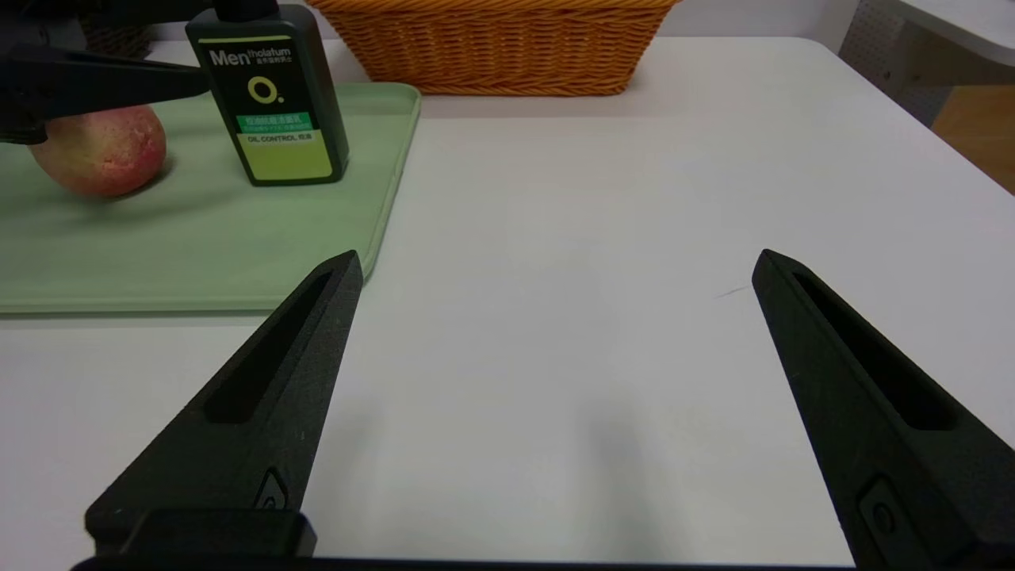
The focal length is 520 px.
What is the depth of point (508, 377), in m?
0.230
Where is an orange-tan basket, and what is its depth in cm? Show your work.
Position in the image: (449, 46)
Edge pixels: (349, 47), (645, 47)
Size in pixels = 645 − 349 = 296 px
True size ≈ 24.0 cm
Distance from the camera = focal length × true size / size in pixels = 520 × 24.0 / 296 = 42.2 cm
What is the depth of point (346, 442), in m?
0.207
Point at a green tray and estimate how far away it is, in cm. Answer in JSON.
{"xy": [206, 244], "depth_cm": 29.9}
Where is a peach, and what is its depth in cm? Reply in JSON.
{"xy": [100, 155], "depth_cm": 30.8}
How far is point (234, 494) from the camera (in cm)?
6.1
